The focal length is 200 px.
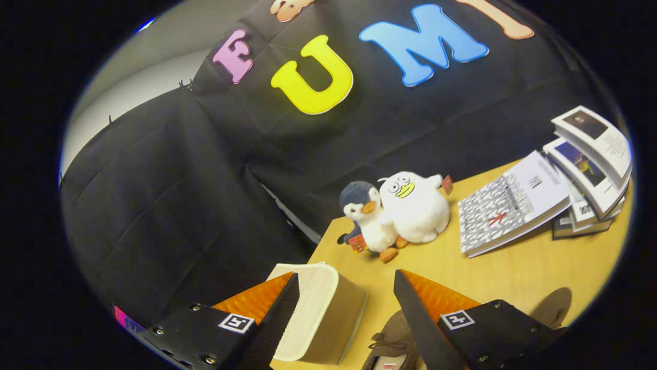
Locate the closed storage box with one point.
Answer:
[323,311]

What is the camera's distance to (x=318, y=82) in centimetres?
65.2

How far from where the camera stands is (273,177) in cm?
103.4

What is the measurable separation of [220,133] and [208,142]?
97 millimetres

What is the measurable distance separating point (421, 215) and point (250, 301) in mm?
398

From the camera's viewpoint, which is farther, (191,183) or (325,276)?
(191,183)

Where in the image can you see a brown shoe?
(390, 356)

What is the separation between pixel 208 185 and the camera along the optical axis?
0.928 m

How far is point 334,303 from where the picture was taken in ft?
1.052

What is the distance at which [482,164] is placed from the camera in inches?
19.95

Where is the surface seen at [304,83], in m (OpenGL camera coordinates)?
(-0.104, 0.454, -0.677)

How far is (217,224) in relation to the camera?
0.894 meters

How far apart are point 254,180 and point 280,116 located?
1.595 feet

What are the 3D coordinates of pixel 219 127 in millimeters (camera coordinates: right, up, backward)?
(-657, 400, -1008)

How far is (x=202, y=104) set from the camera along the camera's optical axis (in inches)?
38.33

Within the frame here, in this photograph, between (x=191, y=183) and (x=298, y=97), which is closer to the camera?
(x=298, y=97)

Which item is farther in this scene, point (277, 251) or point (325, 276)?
point (277, 251)

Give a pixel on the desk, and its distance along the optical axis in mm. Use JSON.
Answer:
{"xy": [497, 272], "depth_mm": 226}

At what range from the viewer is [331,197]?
92.1 centimetres

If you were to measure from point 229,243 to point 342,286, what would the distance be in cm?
77.5
